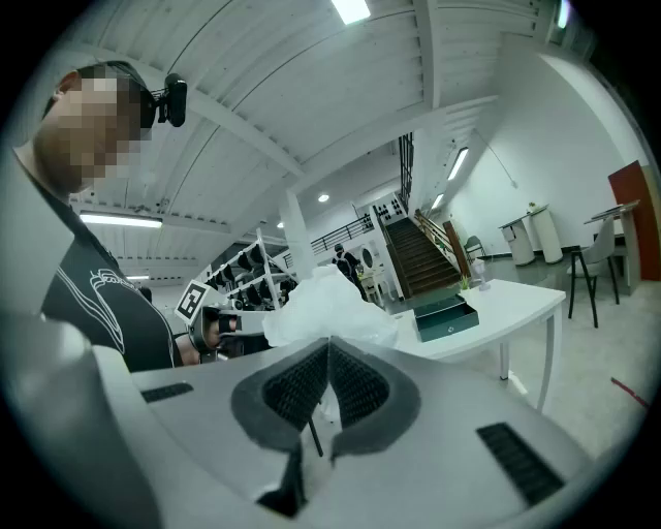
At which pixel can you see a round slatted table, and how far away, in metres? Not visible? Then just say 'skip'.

skip

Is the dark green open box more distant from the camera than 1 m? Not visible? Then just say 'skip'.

Nope

